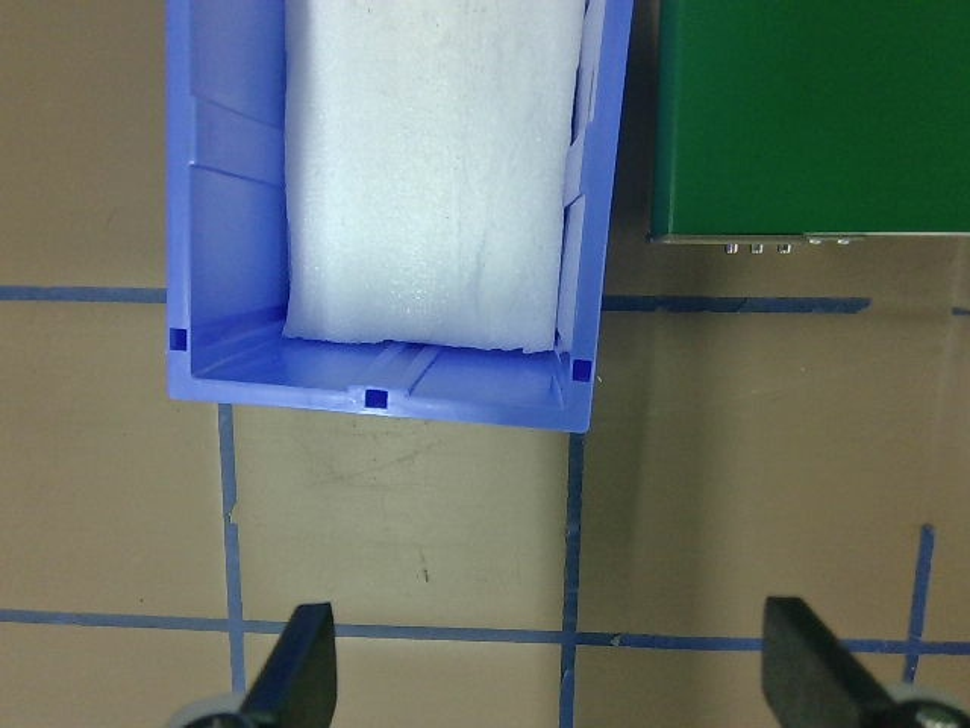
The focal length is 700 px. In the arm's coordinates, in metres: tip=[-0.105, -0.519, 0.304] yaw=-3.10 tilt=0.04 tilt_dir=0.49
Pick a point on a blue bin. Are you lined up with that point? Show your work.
Blue bin: pixel (231, 355)
Going straight down, the gripper lands at: (527, 391)
Offset right in the picture ≈ -0.156 m
Offset up in the picture ≈ 0.039 m
Picture right, in the arm's axes = (cos(yaw), sin(yaw)) = (cos(-3.10), sin(-3.10)) = (-0.999, -0.042)
Picture up, in the arm's axes = (-sin(yaw), cos(yaw)) = (0.042, -0.999)
Move = offset right * picture right + offset up * picture up = -0.156 * (-0.999, -0.042) + 0.039 * (0.042, -0.999) = (0.157, -0.032) m
Target = tip + move = (-0.105, -0.519) + (0.157, -0.032) = (0.052, -0.551) m
Distance to move = sqrt(0.157^2 + (-0.032)^2) = 0.160 m
Lined up (within 0.02 m)? 0.160 >= 0.02, so no
